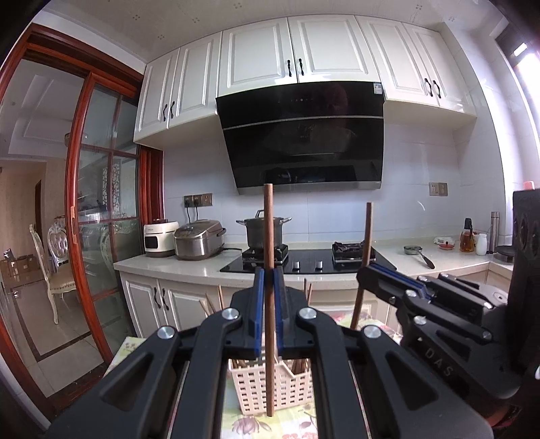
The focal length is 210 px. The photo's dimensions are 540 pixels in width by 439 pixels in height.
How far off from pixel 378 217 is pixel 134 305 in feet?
5.533

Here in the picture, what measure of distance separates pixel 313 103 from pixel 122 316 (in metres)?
1.927

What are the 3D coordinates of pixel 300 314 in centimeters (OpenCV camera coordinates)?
(1.3, 3.7, 7.8)

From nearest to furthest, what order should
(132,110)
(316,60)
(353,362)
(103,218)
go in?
(353,362)
(316,60)
(103,218)
(132,110)

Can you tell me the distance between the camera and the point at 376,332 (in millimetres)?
63

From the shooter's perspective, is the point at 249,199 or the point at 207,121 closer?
the point at 207,121

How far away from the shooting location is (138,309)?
1051 mm

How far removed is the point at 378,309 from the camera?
0.731m

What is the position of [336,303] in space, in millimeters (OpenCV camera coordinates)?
(275, 330, 771)

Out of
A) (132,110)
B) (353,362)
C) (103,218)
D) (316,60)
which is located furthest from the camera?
(132,110)

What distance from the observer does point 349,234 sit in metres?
1.291

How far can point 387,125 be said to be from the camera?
1.160 metres

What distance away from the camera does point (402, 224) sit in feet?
3.937

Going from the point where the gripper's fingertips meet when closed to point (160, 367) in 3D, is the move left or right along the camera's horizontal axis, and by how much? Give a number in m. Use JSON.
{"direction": "left", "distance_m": 0.035}

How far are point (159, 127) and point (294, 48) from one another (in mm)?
989

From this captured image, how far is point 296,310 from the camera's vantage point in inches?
3.33

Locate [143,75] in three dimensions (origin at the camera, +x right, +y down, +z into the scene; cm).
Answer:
(-103.8, -121.7, 116.7)

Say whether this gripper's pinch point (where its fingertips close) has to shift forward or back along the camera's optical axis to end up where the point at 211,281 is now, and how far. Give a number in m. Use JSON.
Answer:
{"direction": "forward", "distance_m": 0.743}

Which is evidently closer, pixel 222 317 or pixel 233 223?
pixel 222 317

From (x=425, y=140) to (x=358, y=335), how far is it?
1623mm

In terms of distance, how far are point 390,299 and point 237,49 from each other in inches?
58.09

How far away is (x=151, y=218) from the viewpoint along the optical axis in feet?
5.148

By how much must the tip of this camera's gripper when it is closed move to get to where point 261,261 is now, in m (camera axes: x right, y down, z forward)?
(-0.037, 0.162, 0.909)

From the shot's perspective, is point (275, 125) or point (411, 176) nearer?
point (275, 125)

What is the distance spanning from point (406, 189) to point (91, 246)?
84.59 inches

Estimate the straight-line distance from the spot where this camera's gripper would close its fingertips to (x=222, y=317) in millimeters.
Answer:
58

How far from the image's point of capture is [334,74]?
0.874m
